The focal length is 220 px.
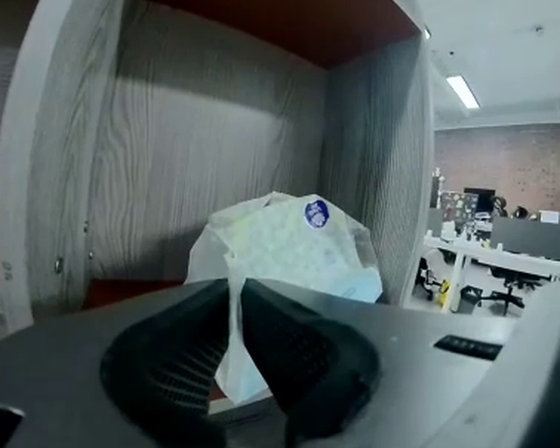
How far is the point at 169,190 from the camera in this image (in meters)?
0.184

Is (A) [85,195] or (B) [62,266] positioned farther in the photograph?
(A) [85,195]

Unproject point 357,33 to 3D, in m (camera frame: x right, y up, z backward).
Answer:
(0.087, 0.181, -0.169)

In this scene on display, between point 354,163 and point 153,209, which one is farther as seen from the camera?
point 354,163

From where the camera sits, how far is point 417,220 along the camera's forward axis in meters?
0.192

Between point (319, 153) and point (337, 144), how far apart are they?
0.090ft

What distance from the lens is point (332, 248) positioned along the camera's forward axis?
0.534 feet

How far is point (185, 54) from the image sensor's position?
15.4 cm

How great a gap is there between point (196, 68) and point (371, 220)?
0.229 m

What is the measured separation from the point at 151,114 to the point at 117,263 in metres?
0.138

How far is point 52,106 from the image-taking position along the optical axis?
1.73 inches

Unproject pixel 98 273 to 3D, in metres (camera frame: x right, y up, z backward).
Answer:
(-0.156, -0.054, -0.165)

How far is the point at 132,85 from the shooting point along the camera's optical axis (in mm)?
137

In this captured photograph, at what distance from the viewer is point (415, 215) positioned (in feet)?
0.634

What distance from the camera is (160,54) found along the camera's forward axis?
0.141m

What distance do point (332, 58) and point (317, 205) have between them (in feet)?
0.640

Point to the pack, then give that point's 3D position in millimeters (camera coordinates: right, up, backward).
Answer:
(289, 244), at (6, -13, -146)

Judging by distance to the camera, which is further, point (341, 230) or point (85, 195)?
point (341, 230)
